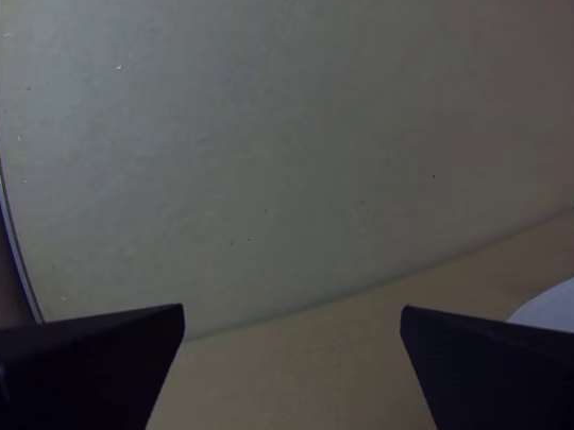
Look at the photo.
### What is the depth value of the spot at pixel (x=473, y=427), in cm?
6.3 cm

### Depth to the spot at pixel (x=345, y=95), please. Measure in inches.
22.6 in

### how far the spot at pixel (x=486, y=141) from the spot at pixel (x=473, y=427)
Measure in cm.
66.4 cm

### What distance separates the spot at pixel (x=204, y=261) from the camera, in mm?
569 mm

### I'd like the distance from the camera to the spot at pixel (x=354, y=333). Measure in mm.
408 mm

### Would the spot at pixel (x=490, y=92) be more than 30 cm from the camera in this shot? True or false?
True

